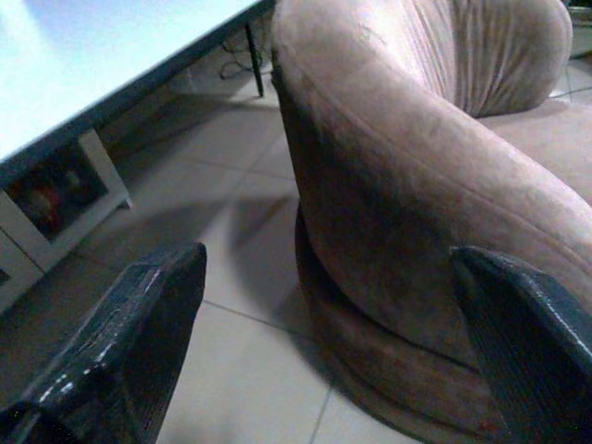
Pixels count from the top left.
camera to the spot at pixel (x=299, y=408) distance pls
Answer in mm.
769mm
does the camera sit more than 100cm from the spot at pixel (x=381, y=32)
No
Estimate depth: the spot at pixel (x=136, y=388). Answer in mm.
65mm
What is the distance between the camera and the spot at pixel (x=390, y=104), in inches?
13.4in
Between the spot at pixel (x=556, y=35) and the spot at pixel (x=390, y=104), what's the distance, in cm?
66.7cm
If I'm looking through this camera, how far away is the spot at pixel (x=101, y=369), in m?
0.058m
